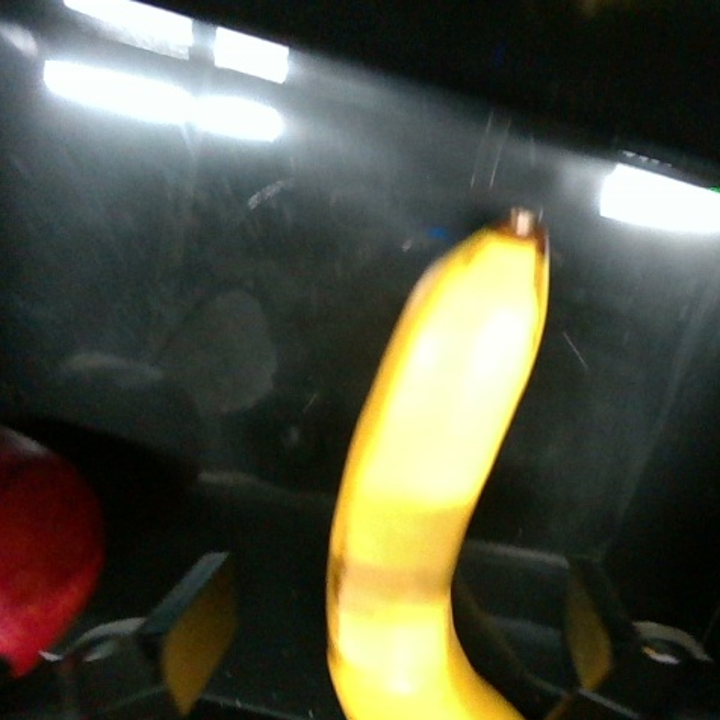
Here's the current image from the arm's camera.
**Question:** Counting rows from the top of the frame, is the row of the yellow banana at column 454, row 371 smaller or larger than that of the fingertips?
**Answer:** smaller

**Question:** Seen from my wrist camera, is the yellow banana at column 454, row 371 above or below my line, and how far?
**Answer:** 6.4 cm up

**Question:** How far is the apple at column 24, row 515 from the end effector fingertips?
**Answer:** 9.8 cm

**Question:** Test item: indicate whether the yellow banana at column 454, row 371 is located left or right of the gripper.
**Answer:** right

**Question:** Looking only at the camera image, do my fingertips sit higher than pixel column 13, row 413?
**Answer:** no

